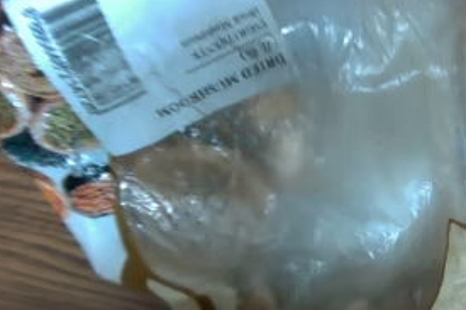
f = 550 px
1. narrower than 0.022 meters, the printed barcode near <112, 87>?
Yes
